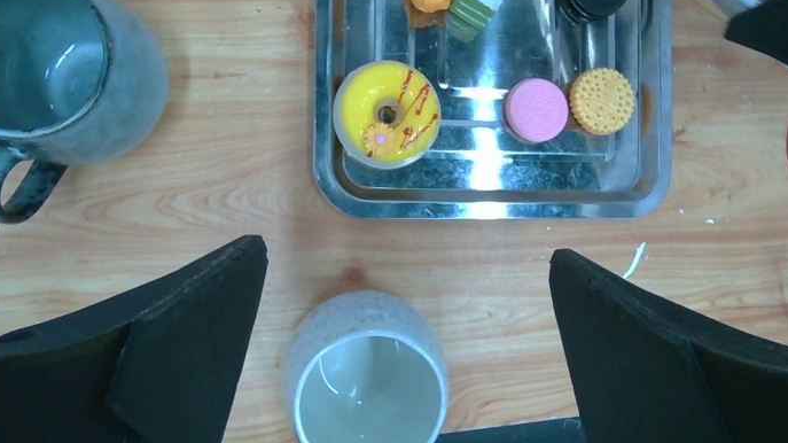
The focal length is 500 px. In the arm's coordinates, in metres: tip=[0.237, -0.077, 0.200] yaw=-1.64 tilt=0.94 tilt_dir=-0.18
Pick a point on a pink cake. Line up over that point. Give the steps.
Pink cake: at (537, 107)
Spot straight below the gripper: (364, 236)
Gap right in the picture ≈ 0.118 m
Gap up in the picture ≈ 0.092 m
Picture right, in the arm's axes = (cos(yaw), sin(yaw)) = (cos(-1.64), sin(-1.64)) = (-0.069, -0.998)
Picture up, in the arm's axes = (-sin(yaw), cos(yaw)) = (0.998, -0.069)
Move = gap right · picture right + gap up · picture up = 0.118 · (-0.069, -0.998) + 0.092 · (0.998, -0.069) = (0.084, -0.124) m
New position = tip + move = (0.237, -0.077) + (0.084, -0.124) = (0.321, -0.201) m
Length of the move = √(0.084² + (-0.124)²) = 0.150 m
Lined up to begin with (within 0.02 m)? 0.150 ≥ 0.02, so no
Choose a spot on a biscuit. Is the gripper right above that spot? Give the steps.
Biscuit: at (601, 92)
Spot straight below the gripper: (364, 236)
Gap right in the picture ≈ 0.164 m
Gap up in the picture ≈ 0.105 m
Picture right, in the arm's axes = (cos(yaw), sin(yaw)) = (cos(-1.64), sin(-1.64)) = (-0.069, -0.998)
Picture up, in the arm's axes = (-sin(yaw), cos(yaw)) = (0.998, -0.069)
Move = gap right · picture right + gap up · picture up = 0.164 · (-0.069, -0.998) + 0.105 · (0.998, -0.069) = (0.093, -0.171) m
New position = tip + move = (0.237, -0.077) + (0.093, -0.171) = (0.330, -0.248) m
Length of the move = √(0.093² + (-0.171)²) = 0.195 m
Lined up (within 0.02 m)? 0.195 ≥ 0.02, so no
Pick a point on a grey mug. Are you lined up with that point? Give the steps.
Grey mug: at (40, 57)
Spot straight below the gripper: (364, 236)
Gap right in the picture ≈ -0.200 m
Gap up in the picture ≈ 0.103 m
Picture right, in the arm's axes = (cos(yaw), sin(yaw)) = (cos(-1.64), sin(-1.64)) = (-0.069, -0.998)
Picture up, in the arm's axes = (-sin(yaw), cos(yaw)) = (0.998, -0.069)
Move = gap right · picture right + gap up · picture up = -0.200 · (-0.069, -0.998) + 0.103 · (0.998, -0.069) = (0.117, 0.192) m
New position = tip + move = (0.237, -0.077) + (0.117, 0.192) = (0.354, 0.115) m
Length of the move = √(0.117² + 0.192²) = 0.225 m
Lined up (within 0.02 m)? 0.225 ≥ 0.02, so no
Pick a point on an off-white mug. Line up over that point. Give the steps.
Off-white mug: at (365, 373)
Spot straight below the gripper: (364, 236)
Gap right in the picture ≈ 0.002 m
Gap up in the picture ≈ -0.092 m
Picture right, in the arm's axes = (cos(yaw), sin(yaw)) = (cos(-1.64), sin(-1.64)) = (-0.069, -0.998)
Picture up, in the arm's axes = (-sin(yaw), cos(yaw)) = (0.998, -0.069)
Move = gap right · picture right + gap up · picture up = 0.002 · (-0.069, -0.998) + (-0.092) · (0.998, -0.069) = (-0.092, 0.004) m
New position = tip + move = (0.237, -0.077) + (-0.092, 0.004) = (0.145, -0.073) m
Length of the move = √((-0.092)² + 0.004²) = 0.092 m
Lined up to begin with (within 0.02 m)? 0.092 ≥ 0.02, so no
